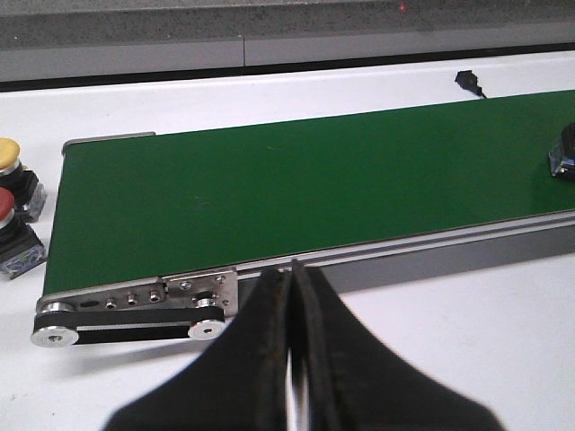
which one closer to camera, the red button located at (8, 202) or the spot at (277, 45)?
Comparing the red button located at (8, 202) with the spot at (277, 45), the nearer to the camera is the red button located at (8, 202).
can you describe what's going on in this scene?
a flat conveyor with metal sides runs across a pale tabletop. there are a few dark blocks with coloured round tops at the left edge, and another dark object at the right end. a blurry dark shape, probably part of the gripper, pokes up from the bottom.
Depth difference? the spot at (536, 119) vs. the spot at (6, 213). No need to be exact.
The spot at (536, 119) is farther from the camera than the spot at (6, 213) by 102mm.
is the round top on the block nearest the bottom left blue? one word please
red
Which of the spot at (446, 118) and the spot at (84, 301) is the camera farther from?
Of the spot at (446, 118) and the spot at (84, 301), the more distant from the viewpoint is the spot at (446, 118).
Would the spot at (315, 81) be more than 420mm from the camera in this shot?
Yep
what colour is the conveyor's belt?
dark green
